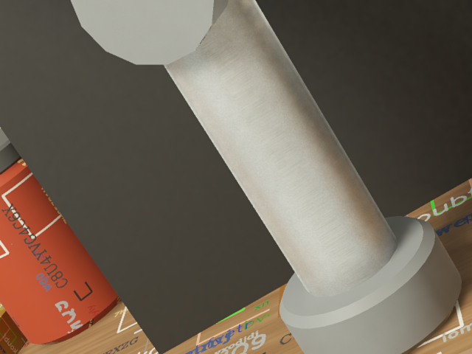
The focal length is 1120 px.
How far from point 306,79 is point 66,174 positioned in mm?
141

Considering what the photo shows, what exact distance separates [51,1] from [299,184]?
18.1 cm

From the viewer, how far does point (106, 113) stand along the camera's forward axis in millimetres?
601

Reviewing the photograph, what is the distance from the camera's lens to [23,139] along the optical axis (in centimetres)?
60.3

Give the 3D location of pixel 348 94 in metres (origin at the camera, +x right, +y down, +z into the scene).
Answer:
(0.061, -0.045, 0.606)

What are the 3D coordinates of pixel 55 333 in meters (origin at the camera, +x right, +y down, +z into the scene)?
(-0.120, 0.105, 0.745)

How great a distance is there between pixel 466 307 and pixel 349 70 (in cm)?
15.6

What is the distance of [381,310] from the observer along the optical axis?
49.1cm

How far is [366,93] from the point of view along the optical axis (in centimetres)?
60.6

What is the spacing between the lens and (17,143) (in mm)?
604

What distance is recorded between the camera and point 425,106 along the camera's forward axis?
0.610 meters

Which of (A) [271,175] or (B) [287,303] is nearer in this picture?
(A) [271,175]

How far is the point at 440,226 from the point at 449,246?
0.087ft

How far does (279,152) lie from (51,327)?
0.316m

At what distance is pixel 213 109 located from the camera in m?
0.481

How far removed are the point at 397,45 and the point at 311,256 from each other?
0.152m

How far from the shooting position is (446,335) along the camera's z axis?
498mm

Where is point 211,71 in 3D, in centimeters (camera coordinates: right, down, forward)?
(-1.0, -4.4, 47.2)

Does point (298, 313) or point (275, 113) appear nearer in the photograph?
point (275, 113)

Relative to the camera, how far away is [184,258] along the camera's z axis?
0.630 metres

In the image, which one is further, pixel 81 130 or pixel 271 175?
pixel 81 130

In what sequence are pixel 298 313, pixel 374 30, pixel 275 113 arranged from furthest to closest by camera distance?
pixel 374 30 > pixel 298 313 > pixel 275 113

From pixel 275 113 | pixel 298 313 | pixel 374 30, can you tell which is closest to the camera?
pixel 275 113
